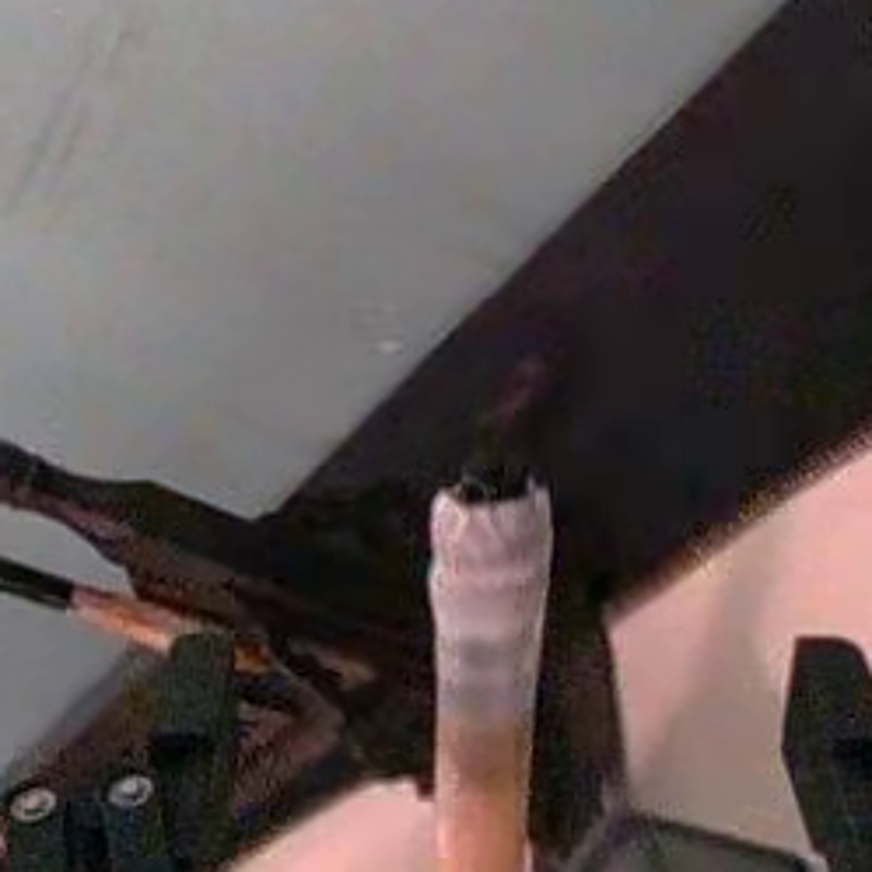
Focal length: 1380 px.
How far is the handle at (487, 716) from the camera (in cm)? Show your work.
Real size ≈ 1.3 cm
Opposite edges: (436, 716), (534, 716)
Apparent size = 534 - 436 = 98 px
Distance = focal length × real size / apparent size = 1380 × 1.3 / 98 = 18.3 cm
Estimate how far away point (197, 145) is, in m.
0.45
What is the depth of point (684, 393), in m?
0.37
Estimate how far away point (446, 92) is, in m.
0.44
